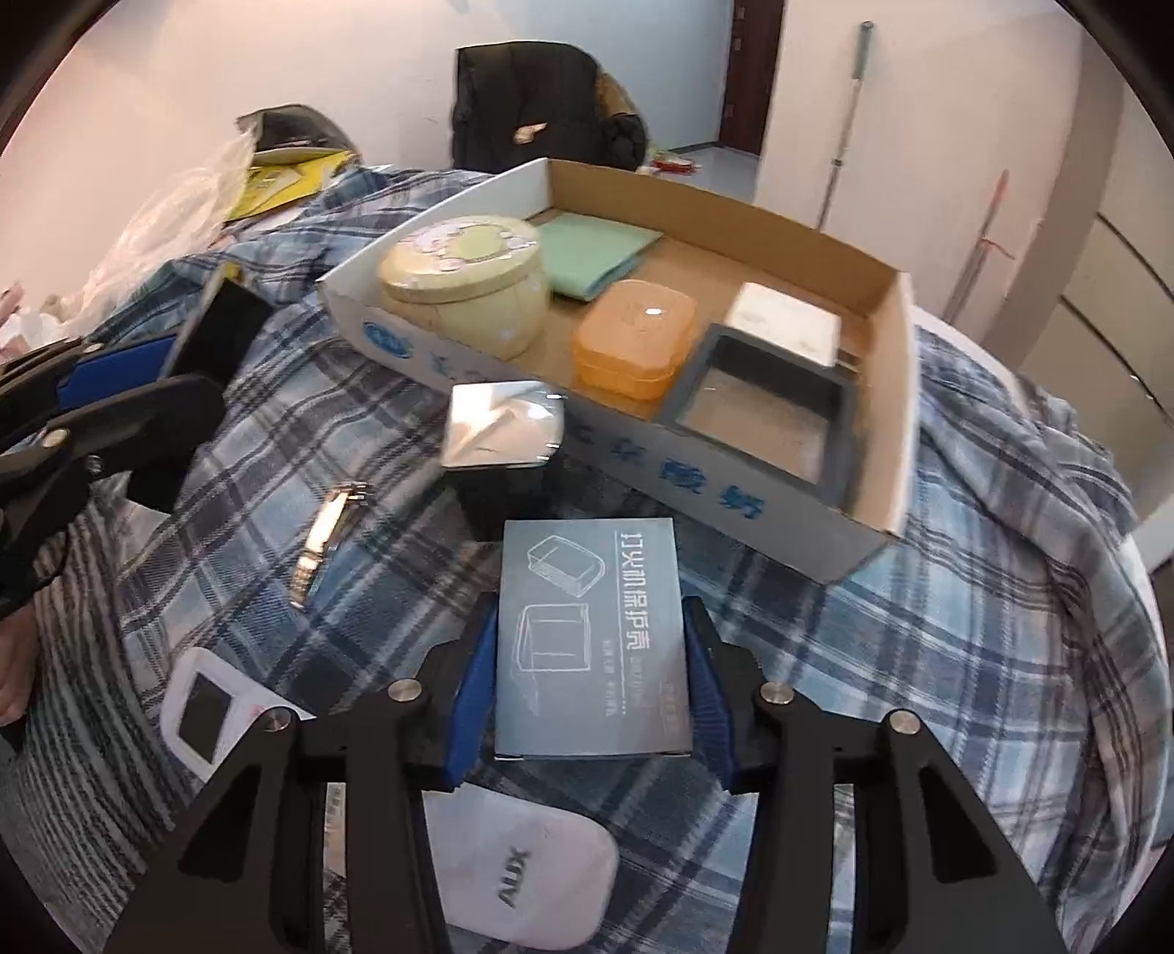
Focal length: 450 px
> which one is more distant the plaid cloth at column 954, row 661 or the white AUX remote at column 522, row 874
The plaid cloth.
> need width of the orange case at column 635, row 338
1.7 inches.
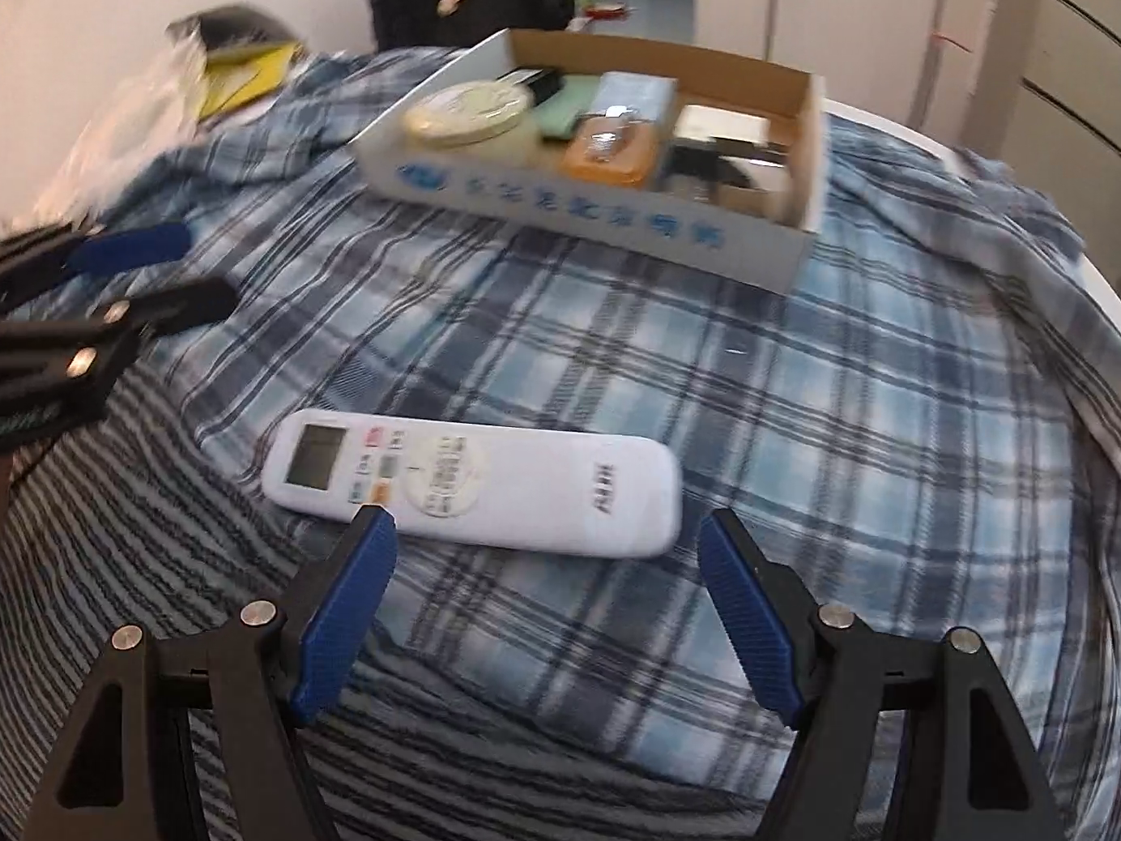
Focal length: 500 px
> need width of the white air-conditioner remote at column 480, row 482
1.5 inches.
